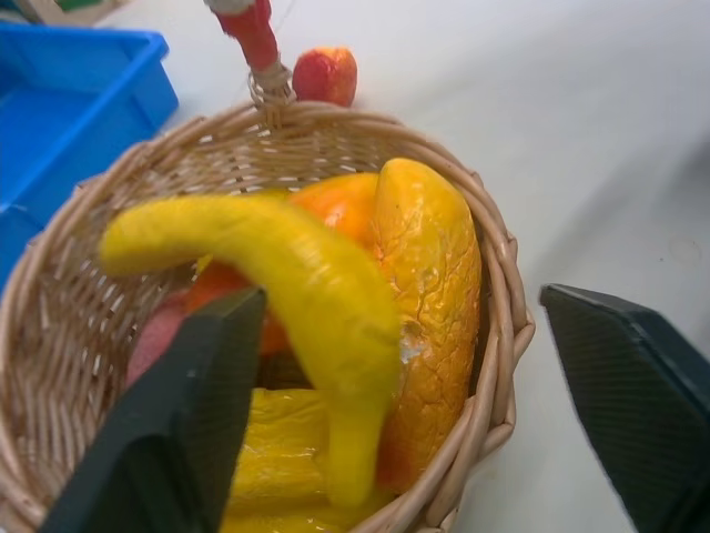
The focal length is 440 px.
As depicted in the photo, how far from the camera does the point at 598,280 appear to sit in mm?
245

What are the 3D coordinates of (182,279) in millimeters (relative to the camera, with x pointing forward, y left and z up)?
(229, 90, -6)

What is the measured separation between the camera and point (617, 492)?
7.4 centimetres

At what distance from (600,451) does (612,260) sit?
205mm

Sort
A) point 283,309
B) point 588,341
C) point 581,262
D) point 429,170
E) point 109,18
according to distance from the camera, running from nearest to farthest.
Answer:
point 588,341 < point 283,309 < point 429,170 < point 581,262 < point 109,18

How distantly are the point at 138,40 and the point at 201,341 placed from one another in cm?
44.1

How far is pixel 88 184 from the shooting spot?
20.9cm

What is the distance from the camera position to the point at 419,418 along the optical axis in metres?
0.13

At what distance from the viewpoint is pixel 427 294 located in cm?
14.5

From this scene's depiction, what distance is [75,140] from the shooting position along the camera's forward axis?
29.9cm

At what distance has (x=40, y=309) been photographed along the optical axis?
17.5cm

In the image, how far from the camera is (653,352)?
0.07m

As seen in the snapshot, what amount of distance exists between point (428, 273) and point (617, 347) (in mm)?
78

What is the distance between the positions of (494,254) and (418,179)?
1.56 inches

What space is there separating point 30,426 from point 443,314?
148 mm

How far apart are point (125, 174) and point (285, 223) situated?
4.45 inches

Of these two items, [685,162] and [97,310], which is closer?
[97,310]

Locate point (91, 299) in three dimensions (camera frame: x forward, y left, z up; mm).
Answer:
(199, 120, -14)

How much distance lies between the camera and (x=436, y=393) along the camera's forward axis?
134 millimetres

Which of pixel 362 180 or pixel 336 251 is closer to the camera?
pixel 336 251

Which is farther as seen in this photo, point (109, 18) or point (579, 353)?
point (109, 18)

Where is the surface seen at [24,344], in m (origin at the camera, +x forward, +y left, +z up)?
(0.165, 0.126, -0.029)

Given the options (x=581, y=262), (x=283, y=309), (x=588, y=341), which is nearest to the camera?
(x=588, y=341)
